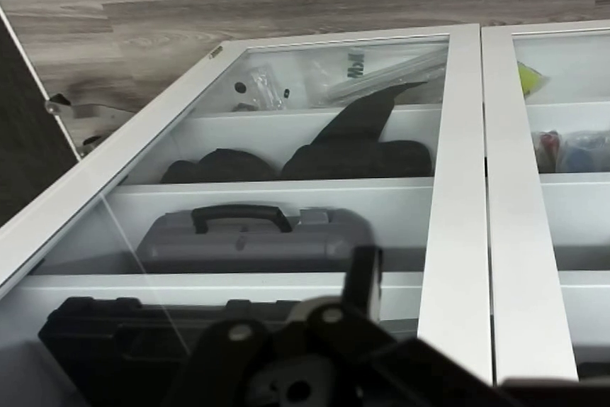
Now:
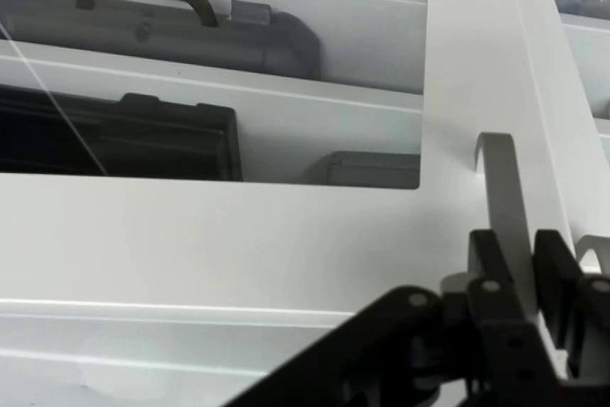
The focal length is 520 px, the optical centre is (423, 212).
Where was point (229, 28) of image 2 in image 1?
[300, 231]
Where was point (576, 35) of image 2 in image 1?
[573, 189]
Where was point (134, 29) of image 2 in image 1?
[234, 242]
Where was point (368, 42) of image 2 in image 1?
[405, 219]
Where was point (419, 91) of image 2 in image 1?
hidden
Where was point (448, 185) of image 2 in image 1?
hidden
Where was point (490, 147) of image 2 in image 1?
hidden
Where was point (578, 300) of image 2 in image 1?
on the gripper
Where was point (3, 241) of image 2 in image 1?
out of view
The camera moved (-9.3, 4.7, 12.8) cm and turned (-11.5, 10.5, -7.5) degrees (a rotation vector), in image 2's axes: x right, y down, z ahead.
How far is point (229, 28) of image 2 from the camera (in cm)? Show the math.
Same point in image 1: (300, 231)
Lens distortion: small
With the camera's turn undone = (300, 231) rotated by (11.5, -10.5, 7.5) degrees = (196, 99)
Parallax in y = 99 - 28 = 71 px
Pixels from centre = 99 - 212 = -113 px
Depth = (focal length * move down - pixels from centre * move ahead) / parallax = (520 * 4.7 - (-113) * 12.8) / 71 = (2444 - (-1446.4)) / 71 = 3890.4 / 71 = 54.8 cm
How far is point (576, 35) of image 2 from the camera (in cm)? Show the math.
Same point in image 1: (573, 189)
Lens distortion: small
With the camera's turn undone = (573, 189) rotated by (11.5, -10.5, 7.5) degrees = (485, 99)
Parallax in x = 485 - 576 = -91 px
Pixels from centre = 485 - 423 = 62 px
Depth = (focal length * move right - pixels from centre * move ahead) / parallax = (520 * (-9.3) - 62 * 12.8) / (-91) = (-4836 - 793.6) / (-91) = -5629.6 / (-91) = 61.9 cm
